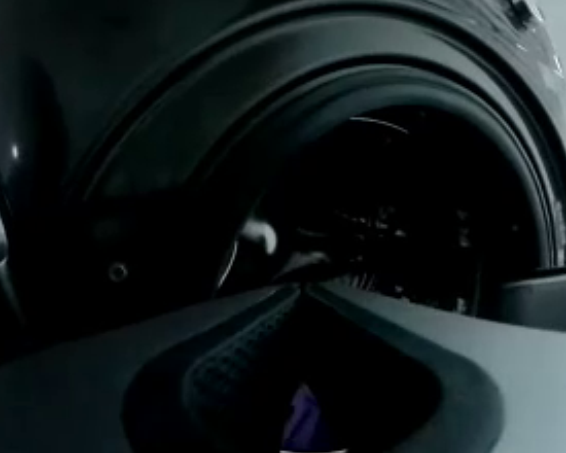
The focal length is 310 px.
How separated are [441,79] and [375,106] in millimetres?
77

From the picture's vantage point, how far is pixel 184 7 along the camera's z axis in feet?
0.43

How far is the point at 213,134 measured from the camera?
14.6cm

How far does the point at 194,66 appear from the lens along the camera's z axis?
0.14 metres

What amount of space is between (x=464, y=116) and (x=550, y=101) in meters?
0.14

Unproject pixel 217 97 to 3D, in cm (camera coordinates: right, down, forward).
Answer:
(-3.4, -6.3, 14.4)

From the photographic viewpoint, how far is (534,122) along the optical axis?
24.7cm

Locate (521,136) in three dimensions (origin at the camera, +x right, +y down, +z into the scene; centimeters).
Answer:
(22.9, -7.3, 24.3)

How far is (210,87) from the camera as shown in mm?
142

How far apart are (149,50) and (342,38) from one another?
115mm

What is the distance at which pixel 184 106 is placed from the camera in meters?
0.14

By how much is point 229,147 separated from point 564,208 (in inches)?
14.25

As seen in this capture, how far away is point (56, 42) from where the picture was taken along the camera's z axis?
0.379 ft

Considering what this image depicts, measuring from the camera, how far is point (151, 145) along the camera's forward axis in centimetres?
13.7

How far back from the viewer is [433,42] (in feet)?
0.63

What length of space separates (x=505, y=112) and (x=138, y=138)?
296mm

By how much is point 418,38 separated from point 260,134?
5.77 inches

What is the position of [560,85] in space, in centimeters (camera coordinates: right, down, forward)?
(33.9, -14.7, 27.0)
